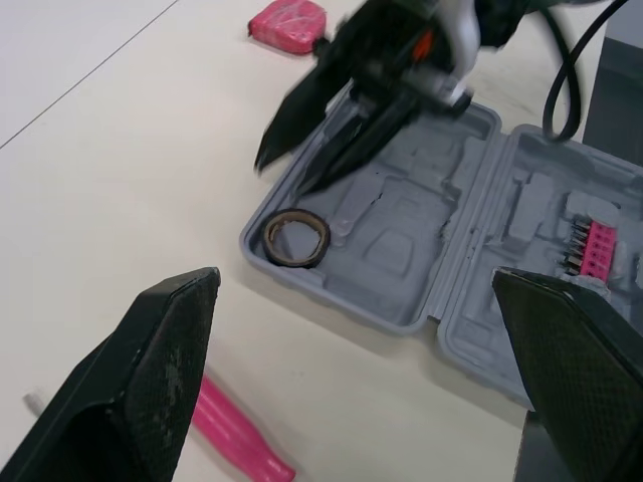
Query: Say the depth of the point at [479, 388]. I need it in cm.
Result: Estimated at 22.1 centimeters.
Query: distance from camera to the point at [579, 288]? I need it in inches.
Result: 3.0 inches from the camera.
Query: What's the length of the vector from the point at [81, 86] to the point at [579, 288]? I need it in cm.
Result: The distance is about 38.1 centimeters.
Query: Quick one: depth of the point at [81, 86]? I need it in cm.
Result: It's roughly 32.5 centimeters from the lens.
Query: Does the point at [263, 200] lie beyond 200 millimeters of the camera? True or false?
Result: True.
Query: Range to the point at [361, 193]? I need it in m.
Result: Its depth is about 0.266 meters.
